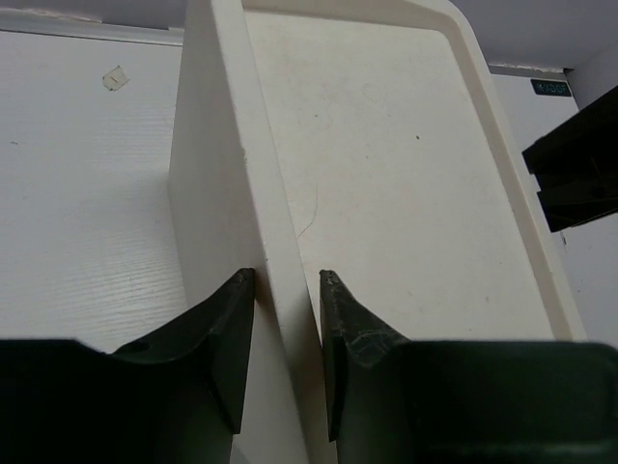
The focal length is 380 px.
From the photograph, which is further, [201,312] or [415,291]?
[415,291]

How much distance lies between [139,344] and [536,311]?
8.90 inches

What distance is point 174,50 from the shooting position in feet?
1.490

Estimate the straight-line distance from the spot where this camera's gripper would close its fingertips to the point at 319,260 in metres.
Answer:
0.035

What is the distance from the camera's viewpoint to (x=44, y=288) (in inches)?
13.40

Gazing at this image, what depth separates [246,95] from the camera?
0.150m

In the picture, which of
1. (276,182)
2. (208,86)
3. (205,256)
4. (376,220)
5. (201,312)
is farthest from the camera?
(205,256)

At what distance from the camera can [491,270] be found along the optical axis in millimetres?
217

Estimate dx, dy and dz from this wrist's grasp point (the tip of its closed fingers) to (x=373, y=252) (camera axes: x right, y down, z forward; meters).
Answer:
(0.042, -0.008, 0.043)

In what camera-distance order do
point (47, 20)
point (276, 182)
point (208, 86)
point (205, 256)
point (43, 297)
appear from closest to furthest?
point (276, 182)
point (208, 86)
point (205, 256)
point (43, 297)
point (47, 20)

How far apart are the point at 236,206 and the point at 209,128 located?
5.2 centimetres

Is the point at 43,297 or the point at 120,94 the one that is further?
the point at 120,94

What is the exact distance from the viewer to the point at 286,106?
199 millimetres

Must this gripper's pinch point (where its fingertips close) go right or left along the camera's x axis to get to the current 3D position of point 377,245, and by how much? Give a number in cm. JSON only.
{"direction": "right", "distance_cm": 4.4}

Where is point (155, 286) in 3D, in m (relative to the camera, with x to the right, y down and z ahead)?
(-0.144, 0.050, 0.375)

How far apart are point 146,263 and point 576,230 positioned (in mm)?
676

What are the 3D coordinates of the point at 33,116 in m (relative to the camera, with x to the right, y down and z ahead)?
(-0.269, -0.119, 0.376)

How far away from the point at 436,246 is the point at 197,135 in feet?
0.478

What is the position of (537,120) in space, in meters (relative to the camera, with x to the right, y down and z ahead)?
(0.430, -0.210, 0.684)

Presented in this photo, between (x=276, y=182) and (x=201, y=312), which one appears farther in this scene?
(x=276, y=182)

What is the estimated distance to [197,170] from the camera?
22.5 cm

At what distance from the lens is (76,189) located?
1.221 feet

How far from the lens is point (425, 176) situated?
0.716 ft

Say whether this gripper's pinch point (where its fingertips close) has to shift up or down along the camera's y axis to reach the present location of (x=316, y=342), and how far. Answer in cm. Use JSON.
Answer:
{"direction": "down", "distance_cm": 2.0}

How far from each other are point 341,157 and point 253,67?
6.8cm

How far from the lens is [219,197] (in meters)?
0.181

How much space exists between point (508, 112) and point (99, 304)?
688 mm
